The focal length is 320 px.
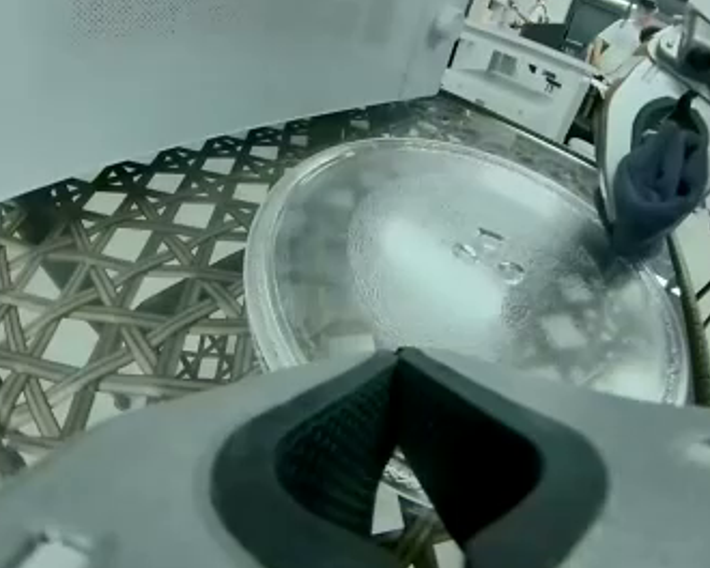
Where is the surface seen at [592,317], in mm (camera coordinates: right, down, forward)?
(140, 27, 170)

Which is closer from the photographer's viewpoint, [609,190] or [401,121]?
[609,190]

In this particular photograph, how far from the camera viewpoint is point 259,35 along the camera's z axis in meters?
0.159

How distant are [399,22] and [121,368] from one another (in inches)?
12.52

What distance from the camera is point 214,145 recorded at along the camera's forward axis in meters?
0.236

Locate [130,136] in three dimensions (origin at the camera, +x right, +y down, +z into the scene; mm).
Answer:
(-126, -72, 149)

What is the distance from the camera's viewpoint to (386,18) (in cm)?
21.5

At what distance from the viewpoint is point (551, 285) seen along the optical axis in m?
0.183

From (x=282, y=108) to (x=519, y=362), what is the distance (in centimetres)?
22.5

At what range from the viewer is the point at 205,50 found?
144 mm

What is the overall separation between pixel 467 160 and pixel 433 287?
0.391 feet

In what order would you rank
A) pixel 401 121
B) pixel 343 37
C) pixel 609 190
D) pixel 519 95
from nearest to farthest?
pixel 609 190 < pixel 343 37 < pixel 401 121 < pixel 519 95

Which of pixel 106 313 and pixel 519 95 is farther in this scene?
pixel 519 95

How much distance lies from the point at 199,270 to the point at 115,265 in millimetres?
43

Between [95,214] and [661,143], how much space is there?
32.9 centimetres

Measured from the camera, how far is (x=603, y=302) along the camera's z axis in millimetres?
175

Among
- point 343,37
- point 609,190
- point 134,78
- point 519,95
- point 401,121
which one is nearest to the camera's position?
point 134,78

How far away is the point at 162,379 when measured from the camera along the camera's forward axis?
12.3 centimetres

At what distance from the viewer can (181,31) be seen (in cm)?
12.8

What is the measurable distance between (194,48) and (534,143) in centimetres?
40.7

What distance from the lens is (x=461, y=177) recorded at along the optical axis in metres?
0.227

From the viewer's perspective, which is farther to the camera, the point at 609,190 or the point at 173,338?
the point at 609,190

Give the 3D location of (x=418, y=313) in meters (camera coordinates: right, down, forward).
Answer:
(0.032, 0.015, 0.167)
